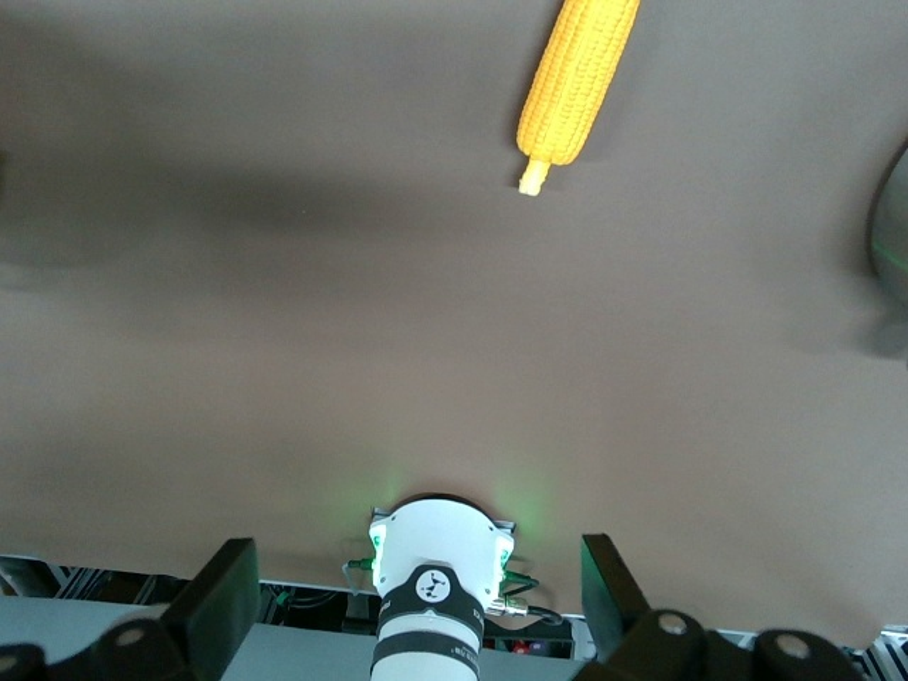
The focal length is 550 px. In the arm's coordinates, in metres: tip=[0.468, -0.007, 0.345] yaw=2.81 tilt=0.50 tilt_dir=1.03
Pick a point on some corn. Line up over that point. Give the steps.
Corn: at (590, 31)
Spot straight below the gripper: (484, 174)
Offset right in the picture ≈ 0.068 m
Offset up in the picture ≈ 0.108 m
Picture right, in the arm's axes = (cos(yaw), sin(yaw)) = (cos(2.81), sin(2.81)) = (-0.946, 0.326)
Picture up, in the arm's axes = (-sin(yaw), cos(yaw)) = (-0.326, -0.946)
Move = offset right × picture right + offset up × picture up = 0.068 × (-0.946, 0.326) + 0.108 × (-0.326, -0.946) = (-0.100, -0.080) m
New position = tip + move = (0.468, -0.007) + (-0.100, -0.080) = (0.368, -0.087) m
Distance to move = √((-0.100)² + (-0.080)²) = 0.128 m
Already lined up (within 0.02 m)? 0.128 ≥ 0.02, so no
